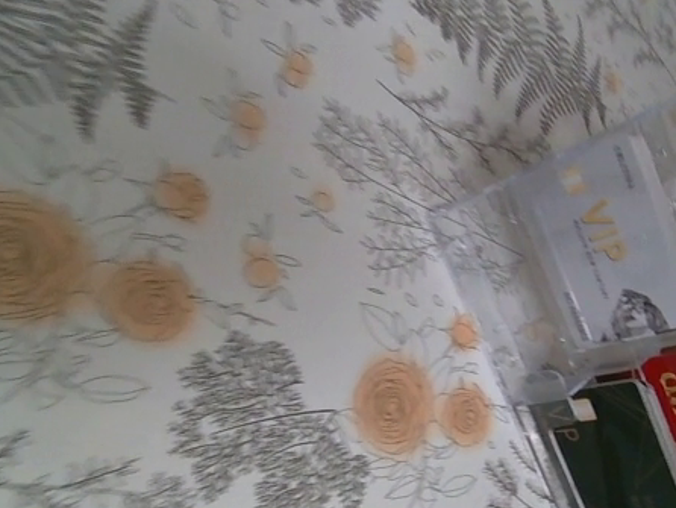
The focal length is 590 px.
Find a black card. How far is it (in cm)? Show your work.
Position in the image: (616, 461)
Edge pixels: (575, 483), (665, 456)
Apparent span = √((665 − 575)² + (483 − 456)²) = 94 px
Real span ≈ 4.5 cm
Distance from the camera = focal length × real span / apparent span = 590 × 4.5 / 94 = 28.2 cm
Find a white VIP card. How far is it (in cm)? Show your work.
Position in the image: (629, 284)
Edge pixels: (580, 153), (644, 335)
Apparent span = √((644 − 580)² + (335 − 153)²) = 193 px
Real span ≈ 8.4 cm
Distance from the camera = focal length × real span / apparent span = 590 × 8.4 / 193 = 25.7 cm
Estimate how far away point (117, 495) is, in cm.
18.2
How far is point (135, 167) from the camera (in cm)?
19.8
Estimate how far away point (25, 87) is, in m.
0.18
